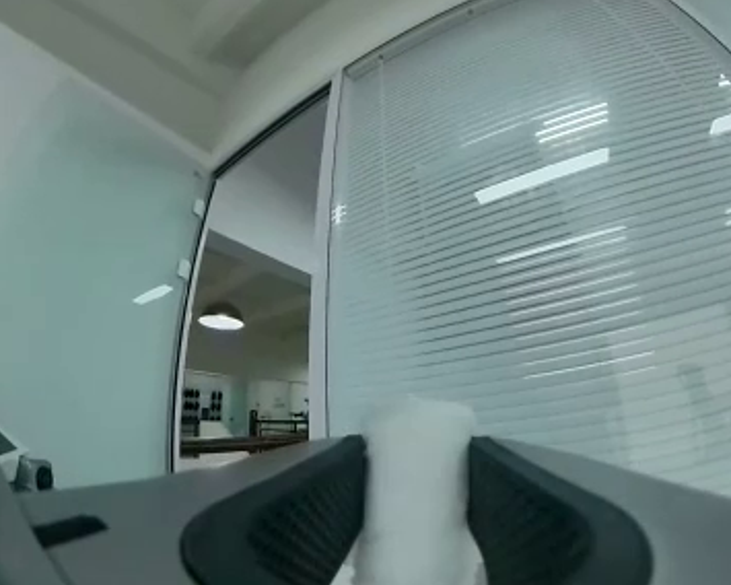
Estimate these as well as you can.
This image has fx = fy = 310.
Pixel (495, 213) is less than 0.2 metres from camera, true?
No
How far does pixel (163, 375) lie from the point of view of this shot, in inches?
I'd estimate 49.1 inches.
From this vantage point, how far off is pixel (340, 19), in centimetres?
129.6 centimetres or so.
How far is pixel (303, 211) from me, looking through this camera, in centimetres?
The depth is 271.3 centimetres.
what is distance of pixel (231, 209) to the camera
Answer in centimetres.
I'd say 218.7 centimetres.
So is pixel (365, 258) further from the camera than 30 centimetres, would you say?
Yes
